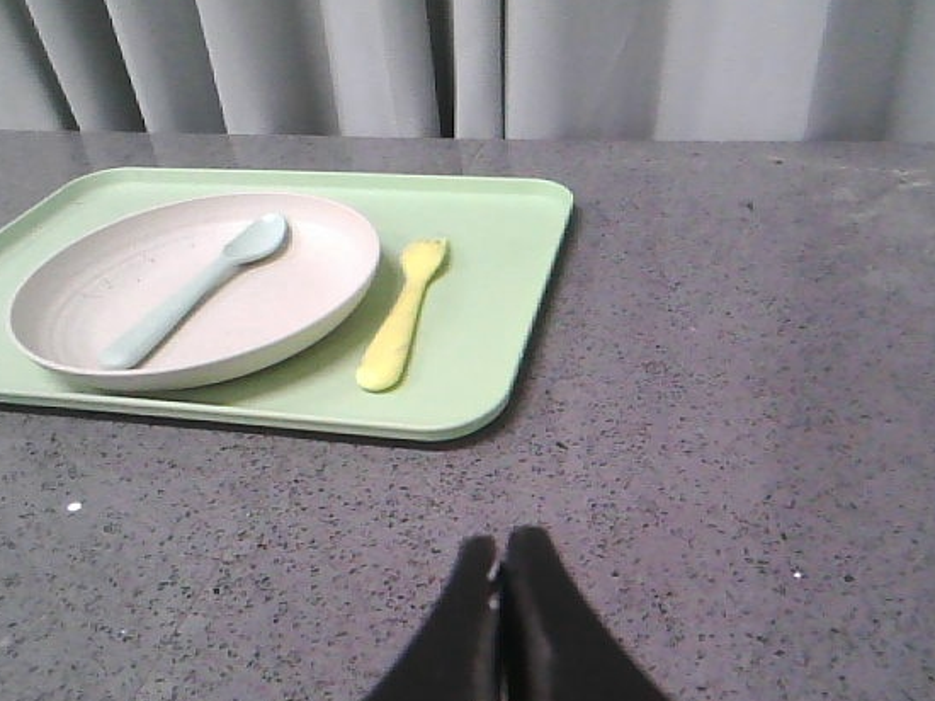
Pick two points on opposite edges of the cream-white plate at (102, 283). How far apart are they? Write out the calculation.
Physical size ≈ 19.0 cm
Edges: (15, 338), (377, 247)
Size in the image = √((377 - 15)² + (338 - 247)²) = 373 px
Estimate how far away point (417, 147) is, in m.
0.667
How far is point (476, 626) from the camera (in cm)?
8.7
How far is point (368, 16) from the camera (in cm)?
64.2
